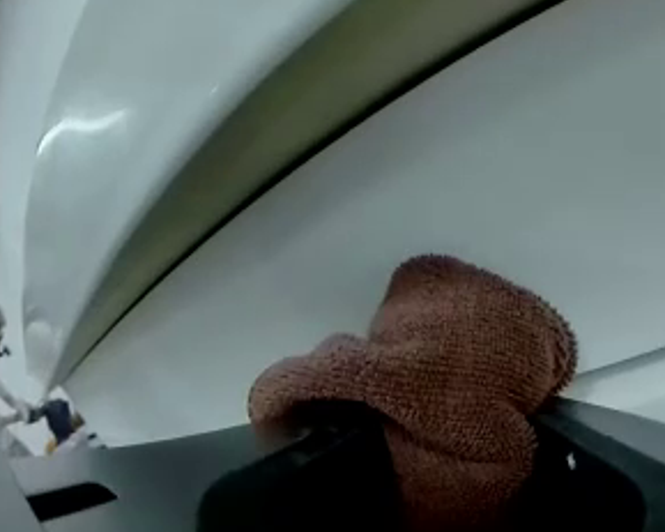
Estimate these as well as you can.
the reddish-brown knitted cloth seen at x=440, y=401 depth value	80 millimetres
point-to-point distance the spot at x=176, y=275–the spot at x=498, y=436	122 millimetres
the spot at x=265, y=307/the spot at x=410, y=445 closer to camera	the spot at x=410, y=445
the spot at x=265, y=307 to the reddish-brown knitted cloth seen at x=440, y=401 dist	64 millimetres
